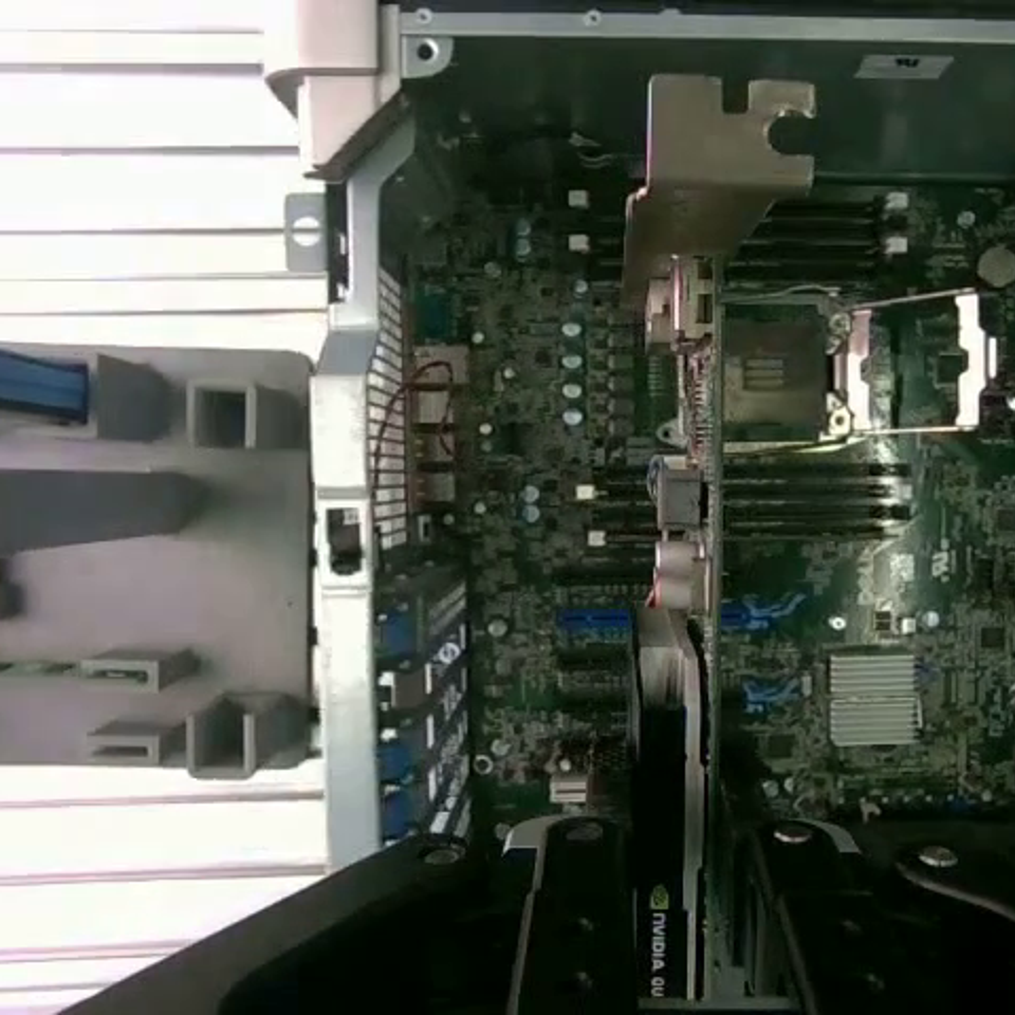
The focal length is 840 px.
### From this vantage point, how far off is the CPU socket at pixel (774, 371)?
It's about 39.9 cm away.

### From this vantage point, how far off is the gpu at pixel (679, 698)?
It's about 14.0 cm away.

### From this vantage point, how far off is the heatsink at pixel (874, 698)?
It's about 40.4 cm away.

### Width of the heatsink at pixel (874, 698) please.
Approximately 4.3 cm.

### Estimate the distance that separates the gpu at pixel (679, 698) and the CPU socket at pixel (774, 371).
Straight line: 28.4 cm.

